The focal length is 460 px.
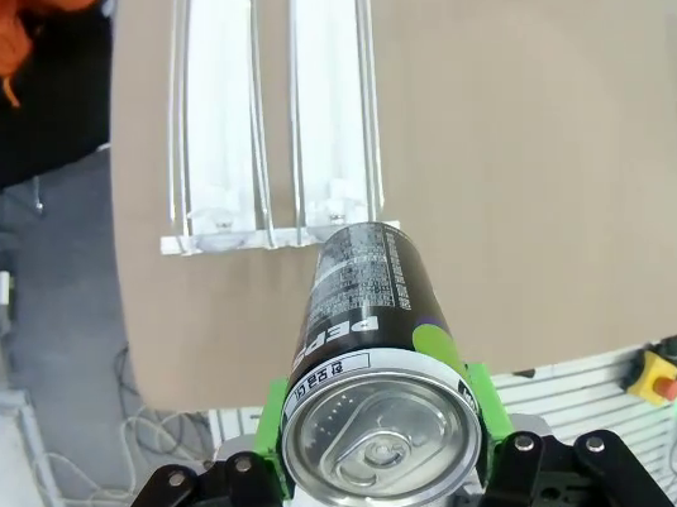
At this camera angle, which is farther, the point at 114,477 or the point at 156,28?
the point at 114,477

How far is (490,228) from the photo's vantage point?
492 mm

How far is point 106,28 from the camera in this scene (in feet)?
2.933

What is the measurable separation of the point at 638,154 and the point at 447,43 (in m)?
0.294

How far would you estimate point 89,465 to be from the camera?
1.365m

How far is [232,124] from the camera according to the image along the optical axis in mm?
454

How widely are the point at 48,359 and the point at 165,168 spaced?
4.196 feet

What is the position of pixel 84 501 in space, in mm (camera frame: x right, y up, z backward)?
(-970, -930, -1370)

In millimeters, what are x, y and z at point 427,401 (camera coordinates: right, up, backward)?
(22, -37, -109)

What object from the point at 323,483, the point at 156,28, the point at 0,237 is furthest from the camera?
the point at 0,237

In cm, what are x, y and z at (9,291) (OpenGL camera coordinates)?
(-113.8, -13.2, -130.0)

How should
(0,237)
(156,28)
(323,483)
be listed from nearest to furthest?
(323,483)
(156,28)
(0,237)

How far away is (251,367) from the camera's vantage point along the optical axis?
48.1 cm

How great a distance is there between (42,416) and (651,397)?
1.780 metres

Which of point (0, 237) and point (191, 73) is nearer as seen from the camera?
point (191, 73)

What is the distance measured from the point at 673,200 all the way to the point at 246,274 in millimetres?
569

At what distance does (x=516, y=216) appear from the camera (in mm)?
494

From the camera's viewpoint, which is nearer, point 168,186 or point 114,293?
point 168,186

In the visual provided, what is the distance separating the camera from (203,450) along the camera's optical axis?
1.396 meters

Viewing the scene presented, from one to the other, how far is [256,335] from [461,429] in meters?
0.389

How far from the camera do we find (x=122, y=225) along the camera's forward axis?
45.6 centimetres

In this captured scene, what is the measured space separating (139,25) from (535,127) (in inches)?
18.46

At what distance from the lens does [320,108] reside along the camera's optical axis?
1.514 ft
